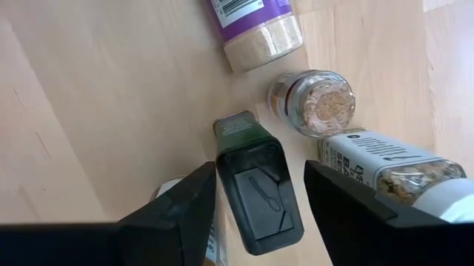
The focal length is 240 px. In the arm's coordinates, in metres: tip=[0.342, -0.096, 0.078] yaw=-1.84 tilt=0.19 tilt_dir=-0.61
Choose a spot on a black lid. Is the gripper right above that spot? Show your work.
Black lid: at (258, 193)
Where the gripper would land: (258, 173)
Error right in the image ≈ 0.000 m
Error up in the image ≈ -0.009 m
Image right, in the arm's axes = (cos(yaw), sin(yaw)) = (cos(-1.84), sin(-1.84)) = (-0.266, -0.964)
Image up, in the arm's axes = (-sin(yaw), cos(yaw)) = (0.964, -0.266)
Move = error right * image right + error up * image up = 0.000 * (-0.266, -0.964) + (-0.009) * (0.964, -0.266) = (-0.009, 0.002) m
Target = tip + move = (0.342, -0.096) + (-0.009, 0.002) = (0.333, -0.094) m
Length of the move = sqrt((-0.009)^2 + 0.002^2) = 0.009 m
Lined up (within 0.02 m)? 0.009 < 0.02, so yes
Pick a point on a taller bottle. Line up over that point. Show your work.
Taller bottle: at (385, 166)
Where the gripper would land: (258, 173)
Error right in the image ≈ 0.069 m
Error up in the image ≈ -0.002 m
Image right, in the arm's axes = (cos(yaw), sin(yaw)) = (cos(-1.84), sin(-1.84)) = (-0.266, -0.964)
Image up, in the arm's axes = (-sin(yaw), cos(yaw)) = (0.964, -0.266)
Move = error right * image right + error up * image up = 0.069 * (-0.266, -0.964) + (-0.002) * (0.964, -0.266) = (-0.020, -0.066) m
Target = tip + move = (0.342, -0.096) + (-0.020, -0.066) = (0.322, -0.162) m
Length of the move = sqrt((-0.020)^2 + (-0.066)^2) = 0.069 m
Lined up before the move (within 0.02 m)? 0.069 >= 0.02, so no
